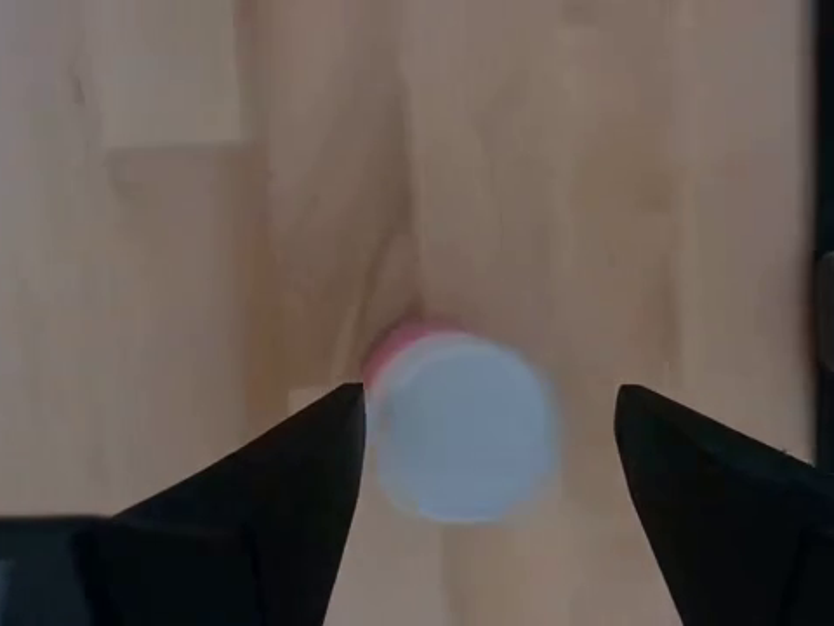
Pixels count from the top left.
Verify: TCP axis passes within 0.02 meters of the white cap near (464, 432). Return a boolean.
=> true
